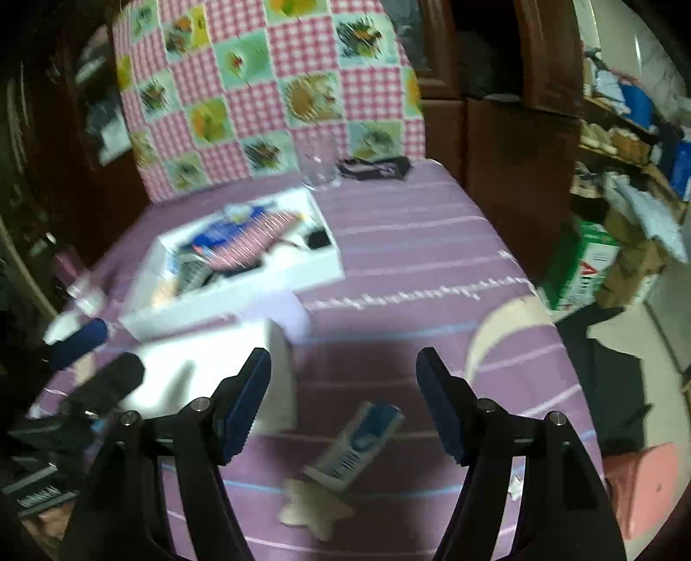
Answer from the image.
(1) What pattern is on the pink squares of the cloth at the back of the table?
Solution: Gingham checks.
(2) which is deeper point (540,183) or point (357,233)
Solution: Point (540,183).
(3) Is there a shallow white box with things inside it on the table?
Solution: Yes, there is.
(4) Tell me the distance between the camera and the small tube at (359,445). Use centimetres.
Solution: 15.5 cm.
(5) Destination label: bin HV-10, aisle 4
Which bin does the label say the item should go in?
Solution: It should go in bin HV-10.
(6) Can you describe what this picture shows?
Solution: Black gripper fingers reach over a table with a purple striped cover, holding an open white box of items, a small white and blue tube and a star-shaped object, with a cluttered room behind.
